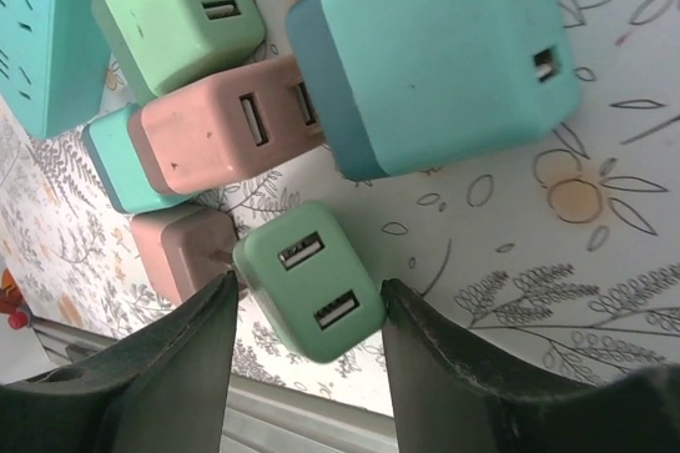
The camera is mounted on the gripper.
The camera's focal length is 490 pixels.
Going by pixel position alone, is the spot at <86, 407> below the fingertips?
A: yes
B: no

A: yes

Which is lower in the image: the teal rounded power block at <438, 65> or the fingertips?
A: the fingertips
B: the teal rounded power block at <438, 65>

A: the fingertips

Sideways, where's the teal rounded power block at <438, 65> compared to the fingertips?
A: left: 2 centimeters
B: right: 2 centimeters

B: right: 2 centimeters

